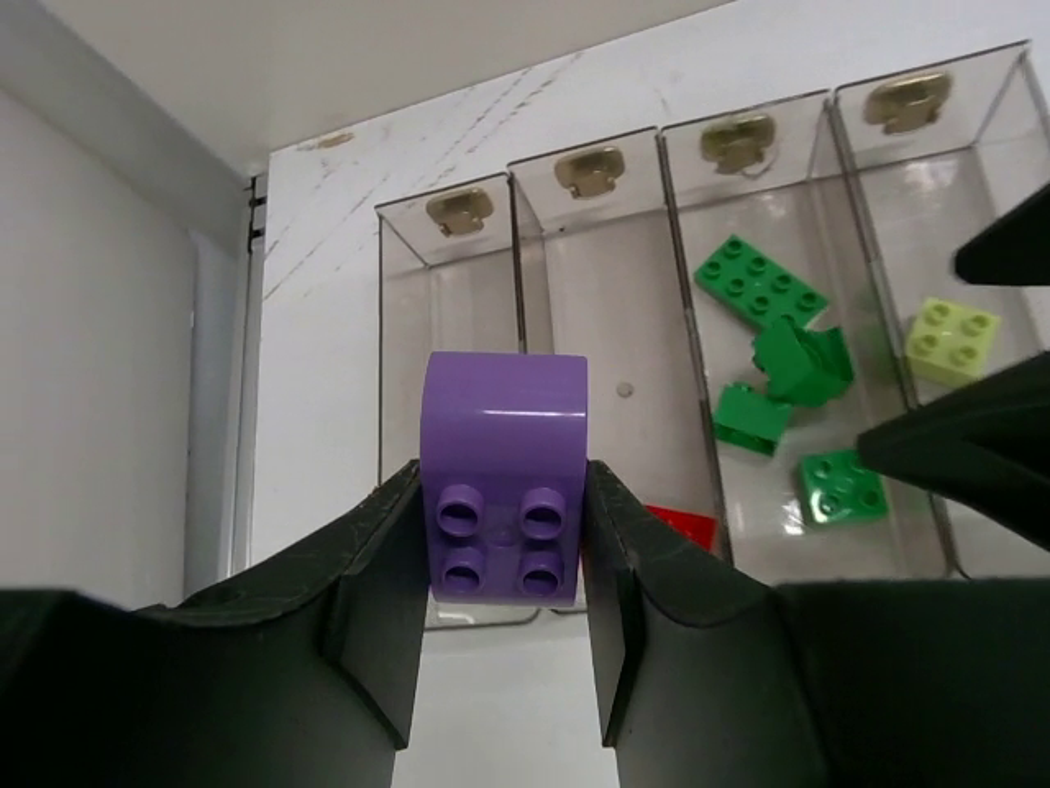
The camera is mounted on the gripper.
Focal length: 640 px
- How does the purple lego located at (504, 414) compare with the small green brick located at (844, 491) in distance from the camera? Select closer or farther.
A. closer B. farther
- A. closer
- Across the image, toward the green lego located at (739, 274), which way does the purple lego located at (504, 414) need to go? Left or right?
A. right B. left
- A. right
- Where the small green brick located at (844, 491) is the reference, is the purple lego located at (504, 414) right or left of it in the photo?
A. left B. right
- A. left
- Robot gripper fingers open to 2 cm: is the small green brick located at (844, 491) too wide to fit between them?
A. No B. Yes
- B. Yes
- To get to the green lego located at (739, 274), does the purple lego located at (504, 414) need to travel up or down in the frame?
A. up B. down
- A. up
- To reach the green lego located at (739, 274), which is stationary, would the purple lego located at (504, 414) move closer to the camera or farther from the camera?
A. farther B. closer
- A. farther
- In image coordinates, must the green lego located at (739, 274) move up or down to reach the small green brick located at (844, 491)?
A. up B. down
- B. down
